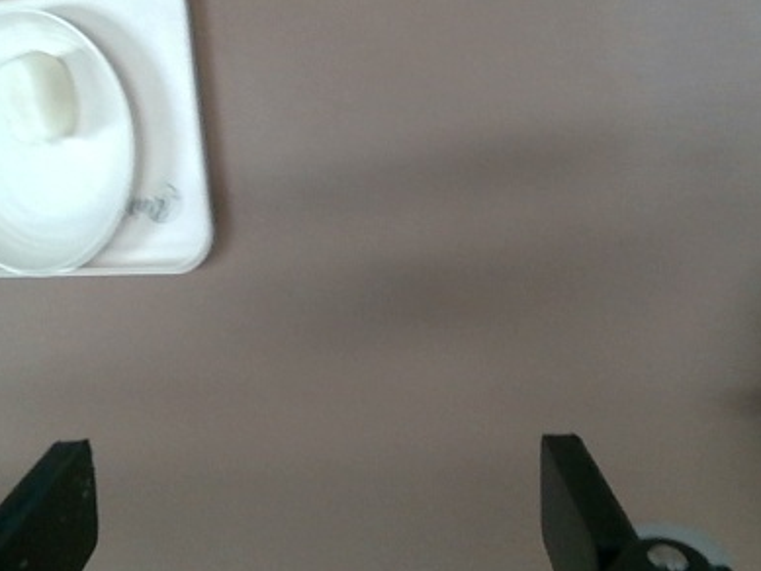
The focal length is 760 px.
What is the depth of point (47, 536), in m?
0.127
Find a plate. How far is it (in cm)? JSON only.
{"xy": [36, 202], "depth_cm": 58.5}
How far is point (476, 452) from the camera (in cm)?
48.7
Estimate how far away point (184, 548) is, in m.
0.579
